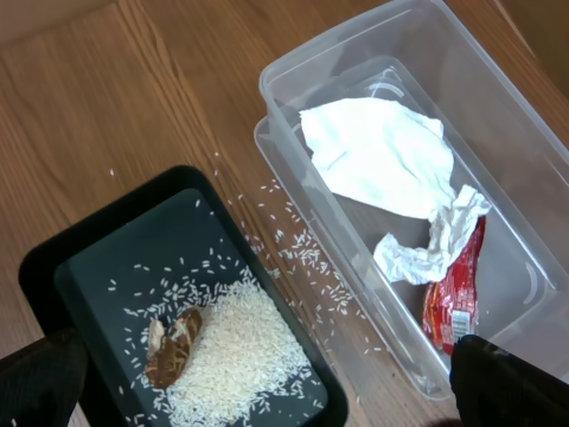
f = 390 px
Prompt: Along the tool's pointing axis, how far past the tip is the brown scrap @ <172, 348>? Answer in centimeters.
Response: 18.3 centimeters

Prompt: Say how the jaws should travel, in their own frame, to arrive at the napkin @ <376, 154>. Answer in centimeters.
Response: right: 10.7 centimeters / down: 4.5 centimeters / forward: 30.8 centimeters

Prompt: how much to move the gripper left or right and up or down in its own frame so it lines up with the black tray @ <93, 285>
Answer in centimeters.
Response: left: 17.1 centimeters / down: 15.1 centimeters

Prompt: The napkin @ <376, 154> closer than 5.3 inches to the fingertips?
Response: no

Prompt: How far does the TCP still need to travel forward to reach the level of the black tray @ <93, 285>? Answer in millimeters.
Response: 231 millimeters

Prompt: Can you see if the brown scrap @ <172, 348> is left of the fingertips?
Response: yes

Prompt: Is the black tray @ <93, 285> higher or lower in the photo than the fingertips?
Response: higher

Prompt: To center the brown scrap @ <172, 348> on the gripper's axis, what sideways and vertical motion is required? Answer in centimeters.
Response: left: 8.7 centimeters / down: 18.3 centimeters

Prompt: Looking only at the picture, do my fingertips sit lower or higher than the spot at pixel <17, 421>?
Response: higher

